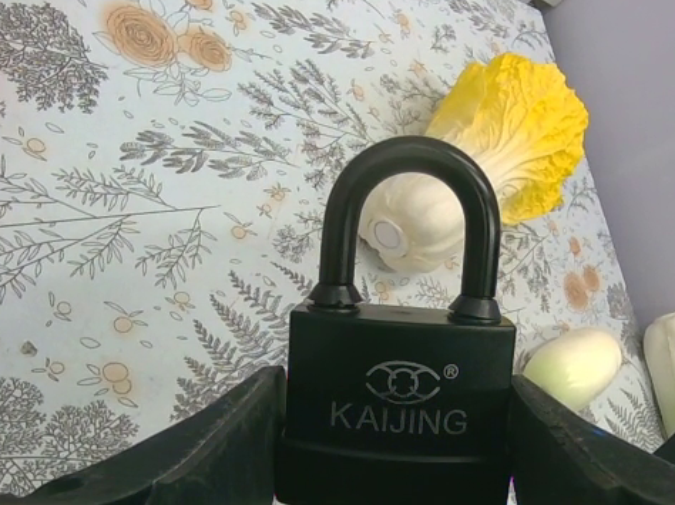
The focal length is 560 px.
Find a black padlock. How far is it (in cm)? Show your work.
Pixel: (393, 436)
Endpoints: (290, 324), (514, 333)
Span in pixels = √((514 - 290)² + (333 - 324)²) = 224 px
Real span ≈ 5.0 cm
Distance = focal length × real span / span in pixels = 560 × 5.0 / 224 = 12.5 cm
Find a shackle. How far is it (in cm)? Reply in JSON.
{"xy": [437, 158], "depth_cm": 12.3}
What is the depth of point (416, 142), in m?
0.124
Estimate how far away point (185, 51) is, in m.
0.339
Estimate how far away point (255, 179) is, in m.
0.348
